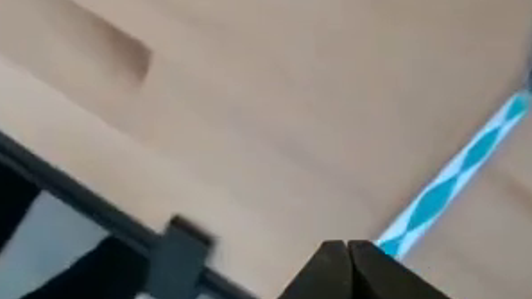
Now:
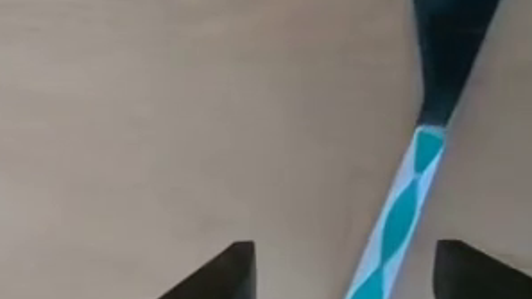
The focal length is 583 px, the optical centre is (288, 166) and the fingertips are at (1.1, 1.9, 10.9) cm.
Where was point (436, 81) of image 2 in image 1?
out of view
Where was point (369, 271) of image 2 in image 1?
[447, 177]
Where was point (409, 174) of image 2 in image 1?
[499, 121]
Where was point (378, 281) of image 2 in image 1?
[450, 186]
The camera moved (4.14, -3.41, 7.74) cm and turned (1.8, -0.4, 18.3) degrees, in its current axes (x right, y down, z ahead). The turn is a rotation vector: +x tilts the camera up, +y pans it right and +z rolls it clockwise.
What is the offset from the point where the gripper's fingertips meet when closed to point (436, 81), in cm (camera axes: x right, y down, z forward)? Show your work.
Match in image 1: out of view, so can't triangulate
Depth ≈ 11.9 cm
Right of the camera = (x - centre x) * depth / focal length = (436 - 288) * 11.9 / 583 = 3.0 cm
Down from the camera = (y - centre y) * depth / focal length = (81 - 166) * 11.9 / 583 = -1.7 cm
From the fingertips = (right, down, depth) - fingertips = (3.0, -1.7, 11.9) - (1.1, 1.9, 10.9) = (1.9, -3.6, 1.0) cm
Between the fingers? no
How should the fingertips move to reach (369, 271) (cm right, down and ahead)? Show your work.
Match in image 1: (447, 177)
Lens distortion: small
Corrected for the turn = (447, 177) rotated by (-1.8, 0.4, -18.3) degrees = (450, 144)
Disparity in y = 144 - 271 = -127 px
Pixels from centre = 144 - 166 = -22 px
Depth = (focal length * move down - pixels from centre * move ahead) / disparity = (583 * (-3.41) - (-22) * 7.74) / (-127) = (-1988.03 - (-170.28)) / (-127) = -1817.75 / (-127) = 14.3 cm
Right of the camera = (x - centre x) * depth / focal length = (369 - 288) * 14.3 / 583 = 2.0 cm
Down from the camera = (y - centre y) * depth / focal length = (271 - 166) * 14.3 / 583 = 2.6 cm
From the fingertips = (right, down, depth) - fingertips = (2.0, 2.6, 14.3) - (1.1, 1.9, 10.9) = (0.9, 0.7, 3.4) cm
Between the fingers? no
